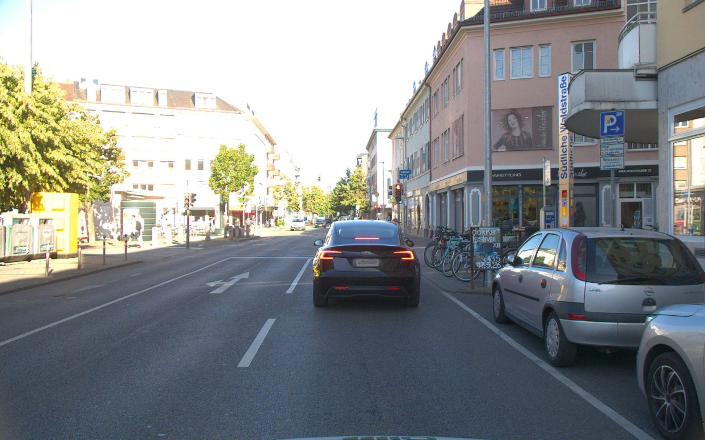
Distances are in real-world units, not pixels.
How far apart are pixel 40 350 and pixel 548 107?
27517mm

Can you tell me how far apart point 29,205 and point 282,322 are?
18.0 meters

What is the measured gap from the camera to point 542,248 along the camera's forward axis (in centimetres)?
713

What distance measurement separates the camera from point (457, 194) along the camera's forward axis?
120ft

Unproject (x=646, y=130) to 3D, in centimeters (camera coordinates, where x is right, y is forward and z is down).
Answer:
(793, 1630, -225)

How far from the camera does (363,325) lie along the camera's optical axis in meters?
8.41

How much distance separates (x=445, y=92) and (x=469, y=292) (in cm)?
2792

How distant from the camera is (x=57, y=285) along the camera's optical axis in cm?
1526

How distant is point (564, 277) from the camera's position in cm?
625

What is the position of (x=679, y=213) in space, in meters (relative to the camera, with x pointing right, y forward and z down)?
(6.56, 12.11, -0.06)

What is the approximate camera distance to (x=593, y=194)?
29694 millimetres

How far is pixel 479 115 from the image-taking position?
3124 cm

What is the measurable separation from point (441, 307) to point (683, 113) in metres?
6.65

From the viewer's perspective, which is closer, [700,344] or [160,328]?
[700,344]

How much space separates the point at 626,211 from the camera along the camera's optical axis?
33215 mm

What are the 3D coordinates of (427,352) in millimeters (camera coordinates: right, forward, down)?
(799, 6819, 1488)

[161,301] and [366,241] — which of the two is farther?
[161,301]

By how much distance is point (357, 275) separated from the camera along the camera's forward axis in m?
9.45

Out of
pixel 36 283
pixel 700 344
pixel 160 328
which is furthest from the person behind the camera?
pixel 36 283

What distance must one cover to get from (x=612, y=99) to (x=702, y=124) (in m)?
1.83

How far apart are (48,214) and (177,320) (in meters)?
17.1

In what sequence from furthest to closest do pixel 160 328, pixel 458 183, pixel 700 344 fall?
1. pixel 458 183
2. pixel 160 328
3. pixel 700 344

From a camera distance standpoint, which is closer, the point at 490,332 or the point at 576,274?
the point at 576,274
